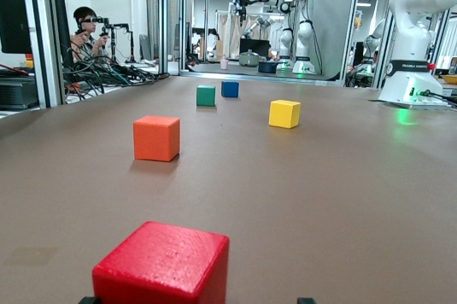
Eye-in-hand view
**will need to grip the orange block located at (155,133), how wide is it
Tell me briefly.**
roughly 5.9 centimeters

